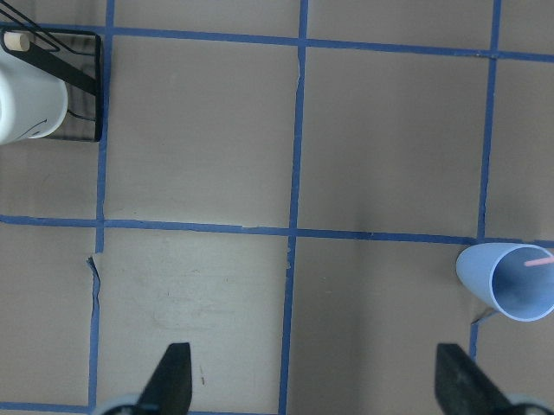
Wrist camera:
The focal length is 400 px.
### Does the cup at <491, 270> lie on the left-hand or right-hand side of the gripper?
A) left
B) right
B)

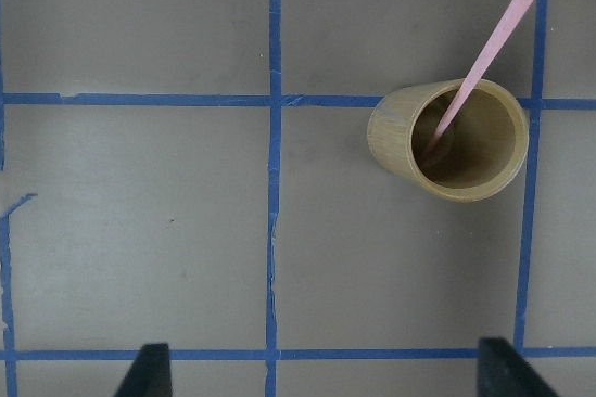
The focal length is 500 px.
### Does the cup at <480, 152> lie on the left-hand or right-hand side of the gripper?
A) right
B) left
A)

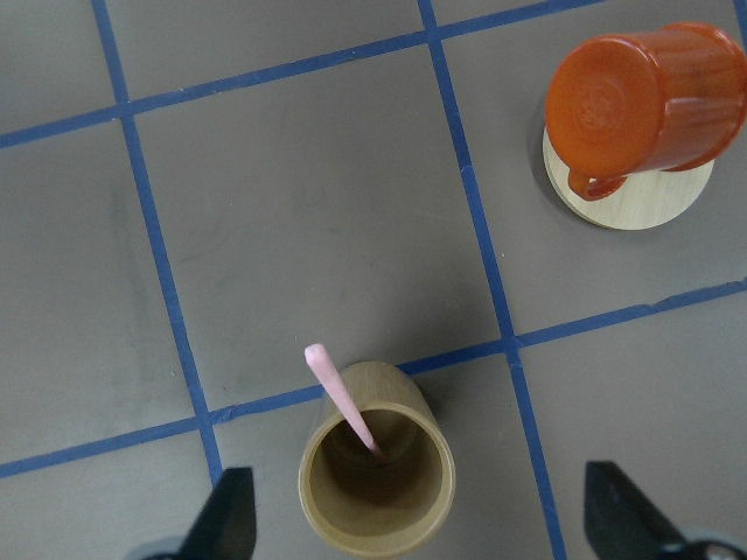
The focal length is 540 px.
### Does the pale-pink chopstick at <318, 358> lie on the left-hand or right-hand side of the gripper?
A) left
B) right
A)

